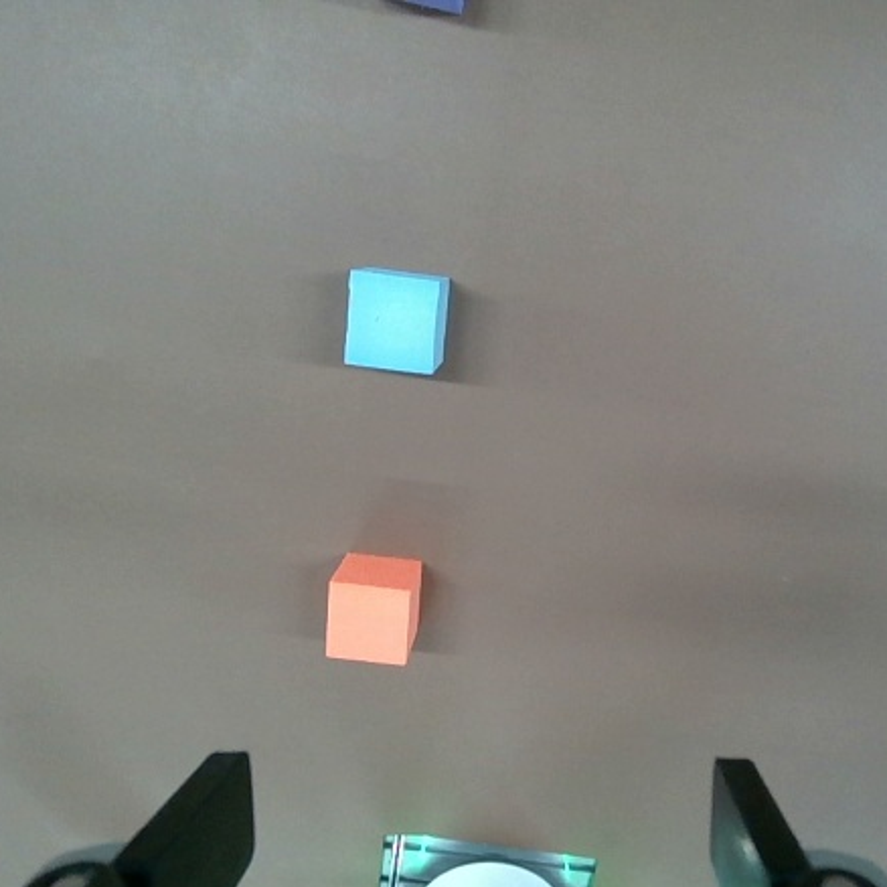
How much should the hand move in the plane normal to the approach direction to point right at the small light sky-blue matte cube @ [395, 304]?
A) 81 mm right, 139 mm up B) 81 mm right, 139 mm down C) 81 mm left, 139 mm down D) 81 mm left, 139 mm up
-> D
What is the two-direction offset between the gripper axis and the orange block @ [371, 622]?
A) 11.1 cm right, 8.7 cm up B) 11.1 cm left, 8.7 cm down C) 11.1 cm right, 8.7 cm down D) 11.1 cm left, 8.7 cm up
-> B
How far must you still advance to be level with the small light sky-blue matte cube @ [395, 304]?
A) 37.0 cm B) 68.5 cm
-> A
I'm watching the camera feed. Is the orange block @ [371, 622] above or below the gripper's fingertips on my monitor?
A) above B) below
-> A
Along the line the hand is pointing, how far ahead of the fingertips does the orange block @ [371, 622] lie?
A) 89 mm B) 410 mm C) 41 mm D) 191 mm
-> B
